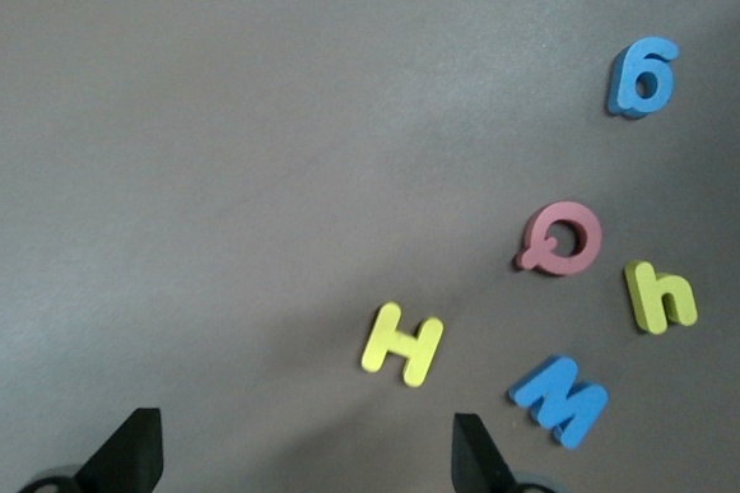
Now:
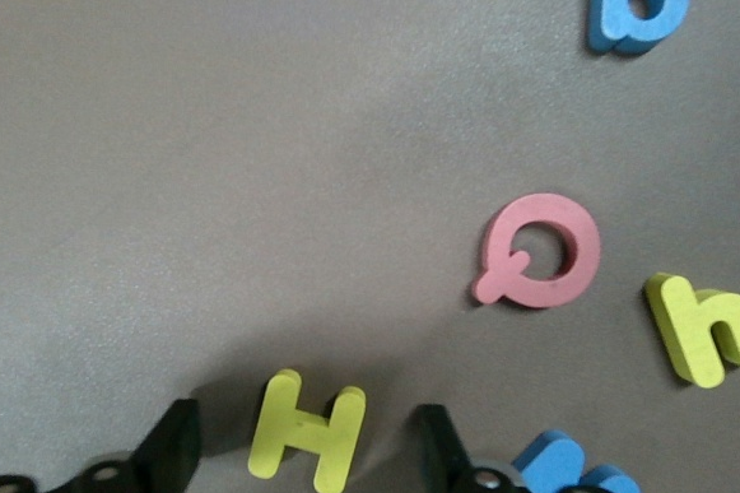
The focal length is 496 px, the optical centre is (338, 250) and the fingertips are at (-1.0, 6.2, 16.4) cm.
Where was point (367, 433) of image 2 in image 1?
[439, 348]
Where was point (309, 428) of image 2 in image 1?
[404, 340]
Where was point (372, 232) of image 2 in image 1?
[453, 216]
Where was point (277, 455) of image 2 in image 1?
[381, 356]
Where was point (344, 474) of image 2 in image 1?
[425, 371]
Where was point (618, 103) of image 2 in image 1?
[622, 148]
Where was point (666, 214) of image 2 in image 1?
[643, 223]
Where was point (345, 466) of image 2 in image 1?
[426, 366]
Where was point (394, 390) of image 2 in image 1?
[460, 320]
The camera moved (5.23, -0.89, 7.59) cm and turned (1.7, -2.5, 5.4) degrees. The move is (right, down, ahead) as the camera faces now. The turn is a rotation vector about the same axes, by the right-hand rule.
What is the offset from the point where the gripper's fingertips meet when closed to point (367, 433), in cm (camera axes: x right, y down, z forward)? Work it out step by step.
Match in image 1: (439, 348)
Lens distortion: small
With the camera's turn undone = (439, 348) rotated by (-1.7, 2.5, -5.4) degrees = (472, 353)
Disparity in x = 472 - 367 = 105 px
Pixels from centre = 472 - 338 = 134 px
Depth = (focal length × move right - pixels from centre × move ahead) / disparity = (496 × 5.23 - 134 × 7.59) / 105 = (2594.08 - 1017.06) / 105 = 1577.02 / 105 = 15.0 cm
Right of the camera = (x - centre x) × depth / focal length = (367 - 338) × 15.0 / 496 = 0.9 cm
Down from the camera = (y - centre y) × depth / focal length = (433 - 250) × 15.0 / 496 = 5.5 cm
Offset = (right, down, depth) - fingertips = (0.9, 5.5, 15.0) - (-1.0, 6.2, 16.4) = (1.9, -0.7, -1.4) cm
Would the fingertips close on that exact spot? yes
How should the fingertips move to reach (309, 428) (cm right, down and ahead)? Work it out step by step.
Match in image 1: (404, 340)
Lens distortion: small
With the camera's turn undone = (404, 340) rotated by (-1.7, 2.5, -5.4) degrees = (436, 348)
Disparity in x = 436 - 309 = 127 px
Pixels from centre = 436 - 338 = 98 px
Depth = (focal length × move right - pixels from centre × move ahead) / disparity = (496 × 5.23 - 98 × 7.59) / 127 = (2594.08 - 743.82) / 127 = 1850.26 / 127 = 14.6 cm
Right of the camera = (x - centre x) × depth / focal length = (309 - 338) × 14.6 / 496 = -0.9 cm
Down from the camera = (y - centre y) × depth / focal length = (428 - 250) × 14.6 / 496 = 5.2 cm
Offset = (right, down, depth) - fingertips = (-0.9, 5.2, 14.6) - (-1.0, 6.2, 16.4) = (0.1, -1.0, -1.8) cm
Would the fingertips close on that exact spot? maybe
